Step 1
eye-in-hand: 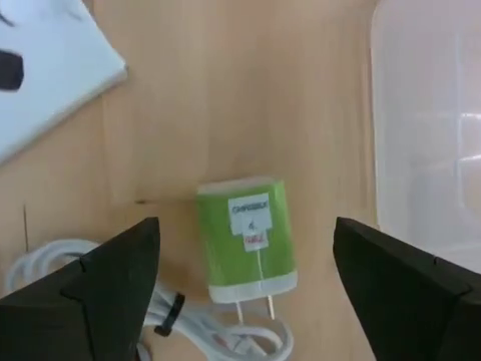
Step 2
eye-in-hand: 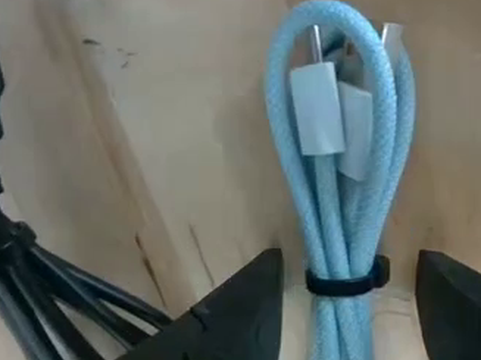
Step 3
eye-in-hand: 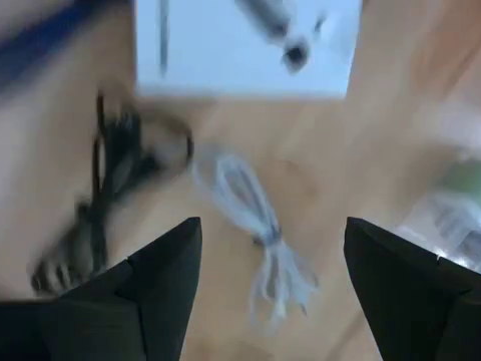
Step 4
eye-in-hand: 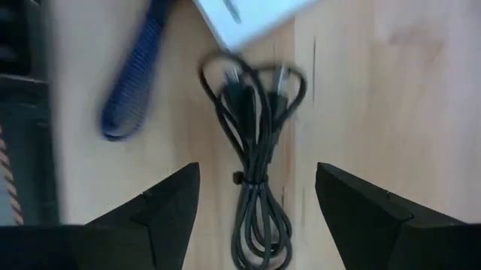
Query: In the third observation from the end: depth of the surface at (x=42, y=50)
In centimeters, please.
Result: About 10.3 centimeters.
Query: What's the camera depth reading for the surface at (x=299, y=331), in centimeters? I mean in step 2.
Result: About 10.7 centimeters.
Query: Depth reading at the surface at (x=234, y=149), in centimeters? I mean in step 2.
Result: About 10.0 centimeters.
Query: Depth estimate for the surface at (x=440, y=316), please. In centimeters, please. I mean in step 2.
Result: About 8.5 centimeters.
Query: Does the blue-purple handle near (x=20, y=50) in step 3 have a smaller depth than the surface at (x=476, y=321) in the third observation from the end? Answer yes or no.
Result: No.
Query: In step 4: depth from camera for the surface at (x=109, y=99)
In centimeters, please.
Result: About 12.7 centimeters.
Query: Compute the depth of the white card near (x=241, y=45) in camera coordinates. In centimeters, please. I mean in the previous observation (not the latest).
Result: About 15.8 centimeters.
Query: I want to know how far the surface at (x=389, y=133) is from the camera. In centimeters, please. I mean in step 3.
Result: About 21.3 centimeters.
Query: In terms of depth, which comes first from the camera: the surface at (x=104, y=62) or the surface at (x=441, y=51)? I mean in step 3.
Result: The surface at (x=104, y=62).
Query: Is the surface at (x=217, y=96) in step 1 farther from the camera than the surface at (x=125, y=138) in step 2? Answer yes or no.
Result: Yes.
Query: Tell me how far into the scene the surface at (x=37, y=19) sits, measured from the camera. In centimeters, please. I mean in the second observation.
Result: About 10.2 centimeters.
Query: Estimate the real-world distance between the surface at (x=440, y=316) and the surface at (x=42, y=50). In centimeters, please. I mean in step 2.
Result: About 9.4 centimeters.
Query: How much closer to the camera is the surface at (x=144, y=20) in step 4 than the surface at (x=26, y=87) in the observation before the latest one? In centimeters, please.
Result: 3.1 centimeters.
